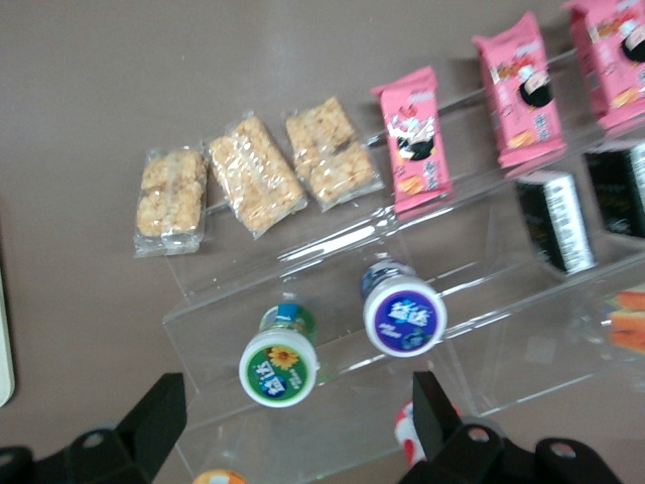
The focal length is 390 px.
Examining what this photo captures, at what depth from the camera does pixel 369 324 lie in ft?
0.88

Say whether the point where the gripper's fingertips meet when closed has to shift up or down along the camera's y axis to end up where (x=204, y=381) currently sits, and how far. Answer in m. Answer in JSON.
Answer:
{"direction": "down", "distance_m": 0.086}

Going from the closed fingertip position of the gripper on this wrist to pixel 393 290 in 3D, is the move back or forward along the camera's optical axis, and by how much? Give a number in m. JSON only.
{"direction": "forward", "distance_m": 0.107}

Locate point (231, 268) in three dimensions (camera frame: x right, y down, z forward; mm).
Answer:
(-107, 29, 436)

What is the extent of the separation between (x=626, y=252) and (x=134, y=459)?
1.178 ft

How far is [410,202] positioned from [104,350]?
388 millimetres

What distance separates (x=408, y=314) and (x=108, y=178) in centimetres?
35.5

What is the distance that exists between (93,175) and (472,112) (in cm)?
41.4

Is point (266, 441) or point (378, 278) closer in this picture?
point (378, 278)

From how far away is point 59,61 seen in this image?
406mm

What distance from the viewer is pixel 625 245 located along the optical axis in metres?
0.31

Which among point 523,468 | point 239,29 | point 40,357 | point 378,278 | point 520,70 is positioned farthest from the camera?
point 40,357

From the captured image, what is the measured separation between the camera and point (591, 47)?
1.115 feet

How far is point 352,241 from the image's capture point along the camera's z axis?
0.42 m

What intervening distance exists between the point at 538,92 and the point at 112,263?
18.36 inches

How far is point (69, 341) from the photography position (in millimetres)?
451

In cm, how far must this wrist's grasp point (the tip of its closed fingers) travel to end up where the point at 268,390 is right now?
13.5

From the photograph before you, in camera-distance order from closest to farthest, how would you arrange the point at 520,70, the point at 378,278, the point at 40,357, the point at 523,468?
the point at 523,468 → the point at 378,278 → the point at 520,70 → the point at 40,357

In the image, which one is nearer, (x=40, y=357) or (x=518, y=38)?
(x=518, y=38)

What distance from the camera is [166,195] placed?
38.3 centimetres

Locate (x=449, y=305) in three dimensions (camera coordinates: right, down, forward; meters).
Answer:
(0.138, 0.070, 0.435)

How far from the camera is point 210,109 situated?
0.41 meters

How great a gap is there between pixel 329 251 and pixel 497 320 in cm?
18.5

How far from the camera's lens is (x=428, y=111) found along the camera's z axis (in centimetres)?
34.2

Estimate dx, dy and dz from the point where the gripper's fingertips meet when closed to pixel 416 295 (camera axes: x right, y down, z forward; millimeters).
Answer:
(70, -17, 108)

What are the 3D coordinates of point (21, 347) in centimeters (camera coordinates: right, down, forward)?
(-35.9, 12.3, 45.2)

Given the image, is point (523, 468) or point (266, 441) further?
point (266, 441)
